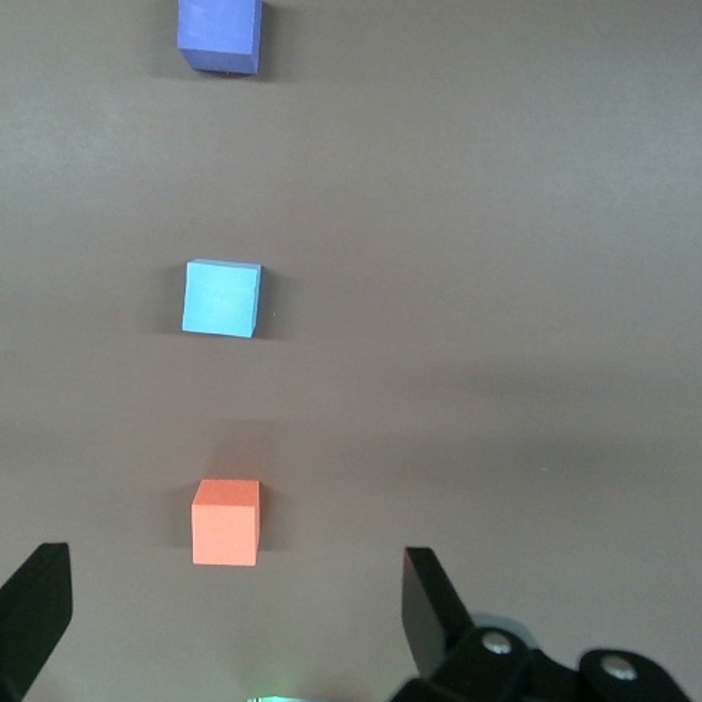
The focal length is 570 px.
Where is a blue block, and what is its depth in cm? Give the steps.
Pixel: (221, 297)
Endpoints: (184, 295), (259, 302)
Span in the image = √((259 − 184)² + (302 − 295)²) = 75 px
Physical span ≈ 6.4 cm
Depth = focal length × physical span ÷ span in the image = 570 × 6.4 ÷ 75 = 48.6 cm
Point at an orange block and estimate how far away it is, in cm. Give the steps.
Pixel: (225, 521)
Endpoints: (224, 564), (227, 479)
Span in the image = √((227 − 224)² + (564 − 479)²) = 85 px
Physical span ≈ 8.2 cm
Depth = focal length × physical span ÷ span in the image = 570 × 8.2 ÷ 85 = 55.0 cm
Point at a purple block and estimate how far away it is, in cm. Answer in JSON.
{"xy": [220, 32], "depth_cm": 44.3}
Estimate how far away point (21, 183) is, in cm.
52.7
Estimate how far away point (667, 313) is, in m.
0.540
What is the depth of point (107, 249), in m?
0.539
